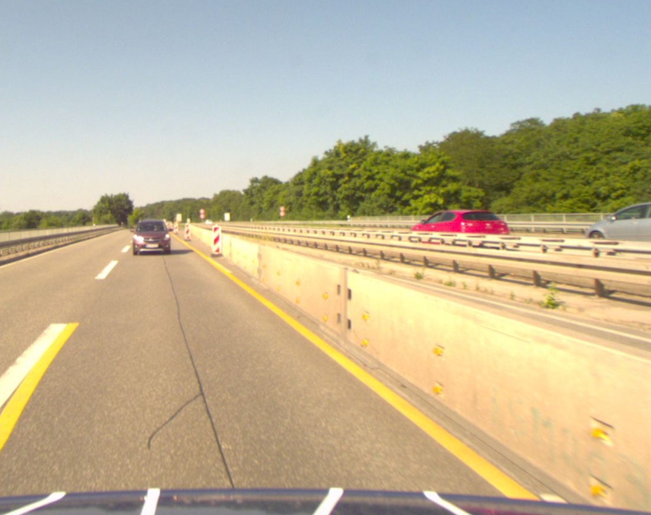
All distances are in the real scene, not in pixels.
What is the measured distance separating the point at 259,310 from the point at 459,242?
823cm

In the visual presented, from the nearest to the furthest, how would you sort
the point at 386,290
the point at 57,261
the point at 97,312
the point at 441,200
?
1. the point at 97,312
2. the point at 386,290
3. the point at 57,261
4. the point at 441,200

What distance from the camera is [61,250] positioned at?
25.2 m

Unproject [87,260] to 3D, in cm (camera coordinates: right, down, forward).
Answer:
(-916, 21, 1936)

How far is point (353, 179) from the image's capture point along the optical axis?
74.2 m

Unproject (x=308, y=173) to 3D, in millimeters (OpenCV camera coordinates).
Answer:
(-3178, -11427, 76104)

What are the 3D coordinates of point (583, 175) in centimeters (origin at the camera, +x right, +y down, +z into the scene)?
(2055, -735, 5557)

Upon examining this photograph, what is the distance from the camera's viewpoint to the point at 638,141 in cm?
5659

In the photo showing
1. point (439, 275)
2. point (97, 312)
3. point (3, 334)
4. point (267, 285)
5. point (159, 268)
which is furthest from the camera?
point (159, 268)

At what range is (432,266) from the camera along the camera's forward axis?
1643cm

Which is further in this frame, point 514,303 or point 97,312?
point 514,303

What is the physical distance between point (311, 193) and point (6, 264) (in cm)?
6036

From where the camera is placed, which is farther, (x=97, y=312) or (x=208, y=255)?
(x=208, y=255)

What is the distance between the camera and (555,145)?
6631cm

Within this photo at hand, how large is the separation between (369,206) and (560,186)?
17816mm

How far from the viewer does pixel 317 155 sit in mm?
75665

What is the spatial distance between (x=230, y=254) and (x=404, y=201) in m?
48.5

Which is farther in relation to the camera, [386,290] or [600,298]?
[386,290]

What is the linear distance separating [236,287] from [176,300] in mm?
2299

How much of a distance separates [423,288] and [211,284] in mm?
4747

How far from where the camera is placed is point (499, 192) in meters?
70.5

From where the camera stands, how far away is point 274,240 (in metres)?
31.6

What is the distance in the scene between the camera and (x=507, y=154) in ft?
234
